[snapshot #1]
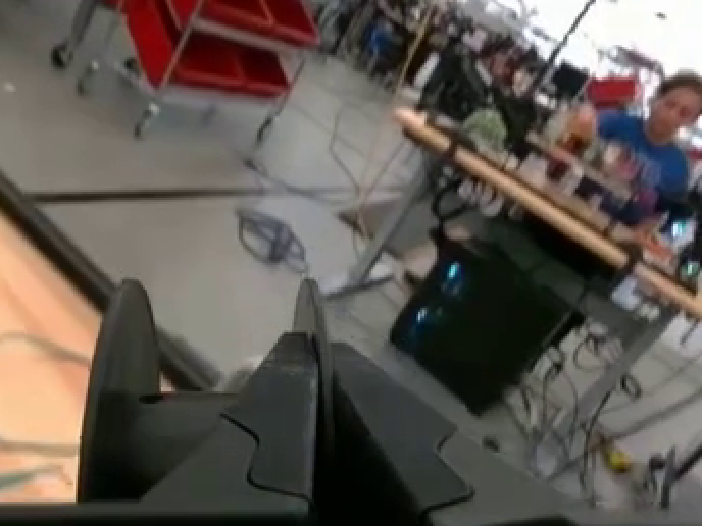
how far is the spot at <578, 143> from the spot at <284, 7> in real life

I'd say 1.84 m.

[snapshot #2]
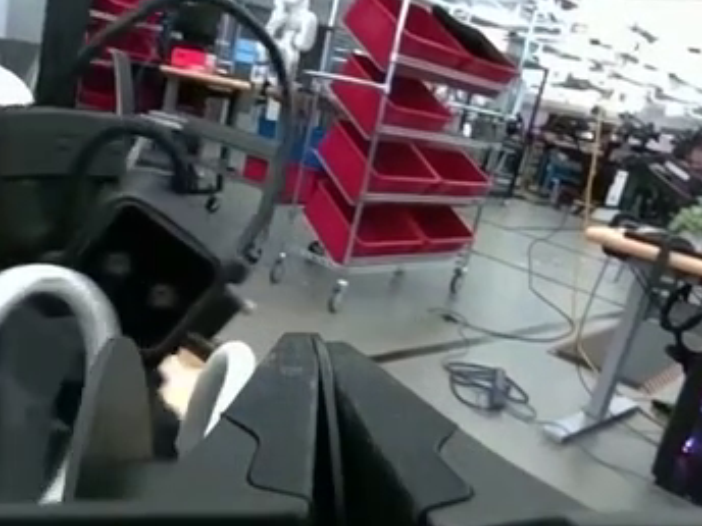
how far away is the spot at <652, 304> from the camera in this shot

Close to 2.52 m.

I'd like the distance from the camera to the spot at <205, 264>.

I'd say 0.22 m.

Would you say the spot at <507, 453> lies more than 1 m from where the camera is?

yes

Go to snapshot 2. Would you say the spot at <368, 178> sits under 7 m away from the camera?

yes

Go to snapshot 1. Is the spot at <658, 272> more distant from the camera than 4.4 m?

no

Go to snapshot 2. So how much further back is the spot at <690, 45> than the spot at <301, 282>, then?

Something like 1.48 m.

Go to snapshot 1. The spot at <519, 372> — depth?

Its depth is about 2.49 m.

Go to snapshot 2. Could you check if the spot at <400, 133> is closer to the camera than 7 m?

yes

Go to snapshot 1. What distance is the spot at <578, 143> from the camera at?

The spot at <578, 143> sits about 2.40 m away.

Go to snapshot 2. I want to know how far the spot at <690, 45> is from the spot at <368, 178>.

About 3.21 m apart.

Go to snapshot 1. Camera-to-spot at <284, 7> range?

About 3.49 m from the camera.

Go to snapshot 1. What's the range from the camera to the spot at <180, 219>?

Its depth is about 2.51 m.

